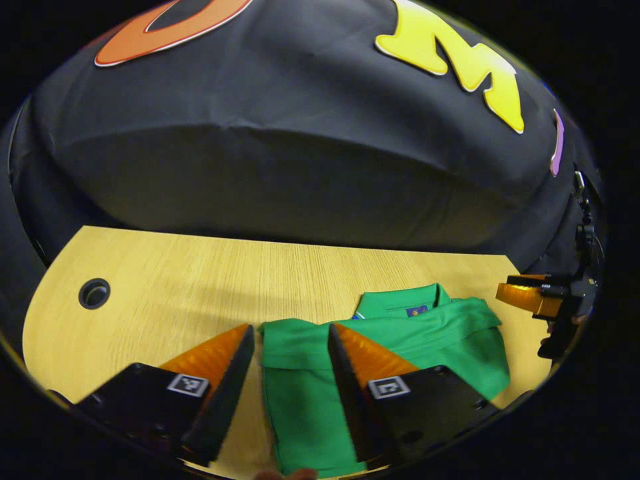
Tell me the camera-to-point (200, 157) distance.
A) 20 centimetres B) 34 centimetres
A)
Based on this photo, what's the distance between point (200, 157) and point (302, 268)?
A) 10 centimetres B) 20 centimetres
B)
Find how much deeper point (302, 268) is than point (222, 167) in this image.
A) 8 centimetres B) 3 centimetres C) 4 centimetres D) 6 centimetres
D)
